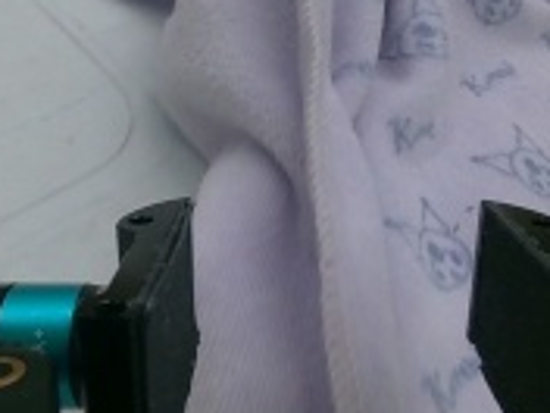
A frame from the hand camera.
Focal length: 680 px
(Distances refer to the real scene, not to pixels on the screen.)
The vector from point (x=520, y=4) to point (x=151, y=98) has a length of 15.0 cm.
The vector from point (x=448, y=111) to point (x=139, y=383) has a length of 17.4 cm.
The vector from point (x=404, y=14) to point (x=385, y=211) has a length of 7.6 cm.
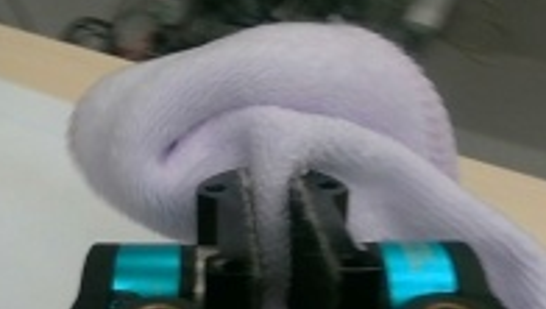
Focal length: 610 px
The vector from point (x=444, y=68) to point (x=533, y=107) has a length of 22.2 cm.
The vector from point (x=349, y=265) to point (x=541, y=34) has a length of 173.3 cm.
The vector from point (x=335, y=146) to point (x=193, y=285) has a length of 4.4 cm.
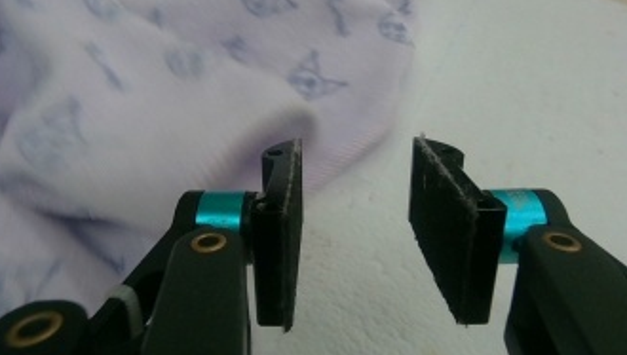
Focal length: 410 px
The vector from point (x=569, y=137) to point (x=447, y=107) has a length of 6.6 cm.
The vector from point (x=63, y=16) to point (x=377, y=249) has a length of 16.2 cm.
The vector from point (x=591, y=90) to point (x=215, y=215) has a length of 25.3 cm.
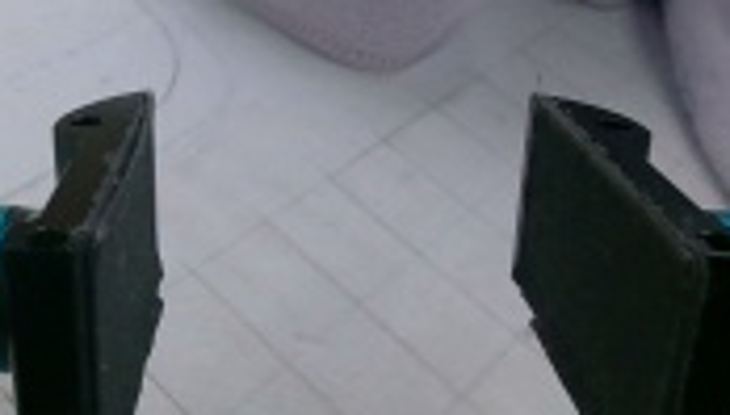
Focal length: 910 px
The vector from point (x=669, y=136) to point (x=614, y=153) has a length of 15.2 cm.
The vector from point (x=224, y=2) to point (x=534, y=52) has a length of 8.3 cm.
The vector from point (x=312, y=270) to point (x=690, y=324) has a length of 10.1 cm.
